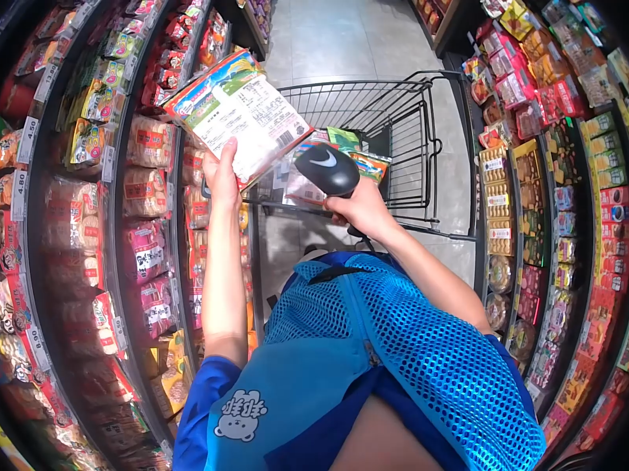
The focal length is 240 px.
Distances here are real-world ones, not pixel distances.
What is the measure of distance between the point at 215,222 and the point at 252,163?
117mm

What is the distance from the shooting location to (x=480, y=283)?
4.023 feet

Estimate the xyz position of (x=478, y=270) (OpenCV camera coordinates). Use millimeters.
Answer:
(1053, 223, 1267)

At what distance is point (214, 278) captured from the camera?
0.36 meters

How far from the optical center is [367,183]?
347mm

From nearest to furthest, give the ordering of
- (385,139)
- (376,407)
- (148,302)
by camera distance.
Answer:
(376,407) → (148,302) → (385,139)

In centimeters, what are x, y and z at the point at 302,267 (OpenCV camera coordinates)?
(-2.3, 6.3, 47.3)

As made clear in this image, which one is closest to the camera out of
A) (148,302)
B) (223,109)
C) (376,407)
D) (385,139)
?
(376,407)

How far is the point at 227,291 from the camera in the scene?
37.0cm

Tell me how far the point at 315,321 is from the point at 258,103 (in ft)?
1.15

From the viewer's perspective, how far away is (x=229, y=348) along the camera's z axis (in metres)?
0.33

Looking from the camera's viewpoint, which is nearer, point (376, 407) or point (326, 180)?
point (376, 407)

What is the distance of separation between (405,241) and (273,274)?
1211 millimetres

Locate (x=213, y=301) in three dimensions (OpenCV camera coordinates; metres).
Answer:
(-0.163, 0.109, 0.358)

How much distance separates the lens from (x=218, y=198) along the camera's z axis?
36.6 centimetres

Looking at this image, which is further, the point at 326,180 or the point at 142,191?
the point at 142,191

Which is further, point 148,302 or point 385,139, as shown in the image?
point 385,139

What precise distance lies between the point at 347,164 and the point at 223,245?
0.23 m

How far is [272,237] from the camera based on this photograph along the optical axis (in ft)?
4.65

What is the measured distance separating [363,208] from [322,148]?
114 millimetres

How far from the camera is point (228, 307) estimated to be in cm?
36.5

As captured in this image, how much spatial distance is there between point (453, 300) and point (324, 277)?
0.23 meters

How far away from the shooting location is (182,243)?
0.74 metres
